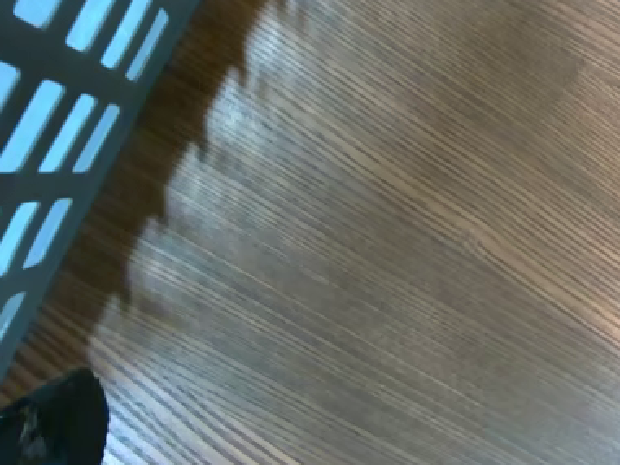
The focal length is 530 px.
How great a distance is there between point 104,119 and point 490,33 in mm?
169

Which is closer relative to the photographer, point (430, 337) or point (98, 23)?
point (98, 23)

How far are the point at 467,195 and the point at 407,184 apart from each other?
28mm

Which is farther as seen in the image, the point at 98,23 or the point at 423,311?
the point at 423,311

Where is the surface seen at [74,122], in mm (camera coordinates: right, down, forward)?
(-83, -40, 200)

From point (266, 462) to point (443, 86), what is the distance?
0.621ft

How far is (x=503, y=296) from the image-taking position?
0.233 meters

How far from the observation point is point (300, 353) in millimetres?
245

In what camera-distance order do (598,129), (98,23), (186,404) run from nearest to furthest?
(98,23) → (598,129) → (186,404)

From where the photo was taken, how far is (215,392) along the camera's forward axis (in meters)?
0.251

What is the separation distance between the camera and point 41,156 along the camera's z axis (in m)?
0.193

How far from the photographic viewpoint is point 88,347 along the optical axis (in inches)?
10.11

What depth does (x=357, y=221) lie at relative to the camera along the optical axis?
0.786 feet

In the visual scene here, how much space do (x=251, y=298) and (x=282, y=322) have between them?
0.059 ft

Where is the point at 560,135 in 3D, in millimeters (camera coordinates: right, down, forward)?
(114, -44, 226)

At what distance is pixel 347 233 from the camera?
240mm

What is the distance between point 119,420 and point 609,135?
25.9cm

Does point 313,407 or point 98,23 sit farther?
point 313,407

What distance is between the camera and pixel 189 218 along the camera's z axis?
249 millimetres

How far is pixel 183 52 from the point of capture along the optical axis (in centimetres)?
24.6

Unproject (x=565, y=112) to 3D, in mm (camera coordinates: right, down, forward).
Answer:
(116, -54, 225)

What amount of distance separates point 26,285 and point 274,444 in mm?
126

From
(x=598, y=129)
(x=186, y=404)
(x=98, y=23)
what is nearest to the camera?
(x=98, y=23)
